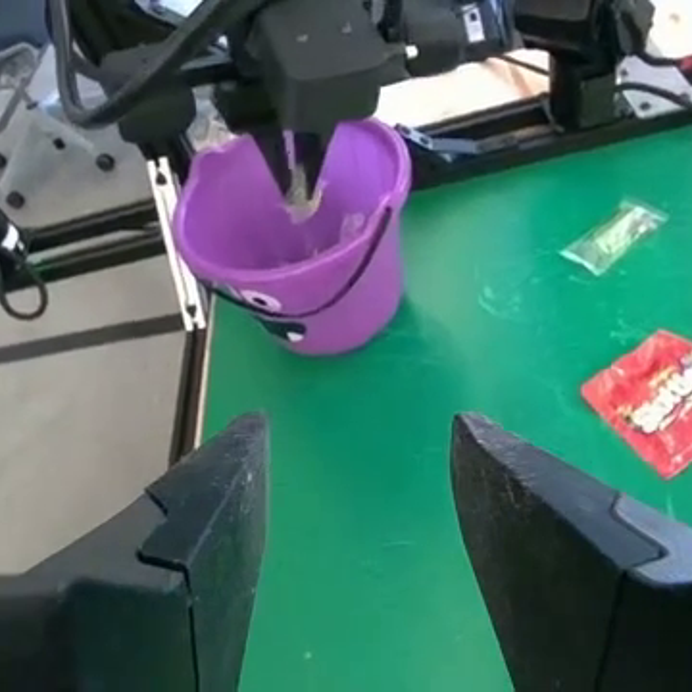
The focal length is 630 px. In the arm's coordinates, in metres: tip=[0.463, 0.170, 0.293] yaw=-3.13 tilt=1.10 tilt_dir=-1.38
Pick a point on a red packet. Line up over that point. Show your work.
Red packet: at (671, 402)
Where the gripper would land: below the image
Gap right in the image ≈ 0.127 m
Gap up in the image ≈ 0.168 m
Image right, in the arm's axes = (cos(yaw), sin(yaw)) = (cos(-3.13), sin(-3.13)) = (-1.000, -0.012)
Image up, in the arm's axes = (-sin(yaw), cos(yaw)) = (0.012, -1.000)
Move = gap right × image right + gap up × image up = 0.127 × (-1.000, -0.012) + 0.168 × (0.012, -1.000) = (-0.125, -0.170) m
New position = tip + move = (0.463, 0.170) + (-0.125, -0.170) = (0.338, 0.000) m
Distance to move = √((-0.125)² + (-0.170)²) = 0.211 m
Lined up before the move (within 0.02 m)? 0.211 ≥ 0.02, so no
